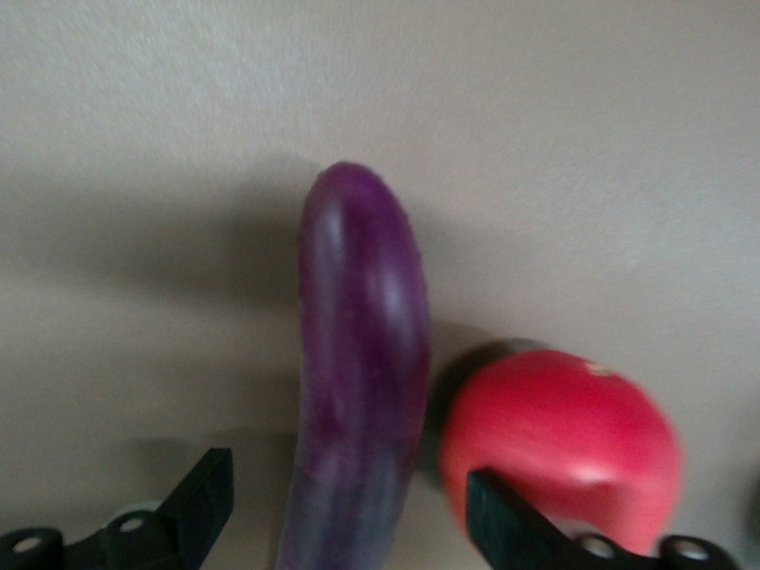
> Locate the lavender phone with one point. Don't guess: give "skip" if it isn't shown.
skip
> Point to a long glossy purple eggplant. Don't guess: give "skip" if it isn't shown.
(x=355, y=404)
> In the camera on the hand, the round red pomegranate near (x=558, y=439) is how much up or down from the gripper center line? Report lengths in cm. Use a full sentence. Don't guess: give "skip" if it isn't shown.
In end-effector coordinates, the vertical delta from the gripper's pointing axis to the round red pomegranate near (x=558, y=439) is 2.2 cm up.
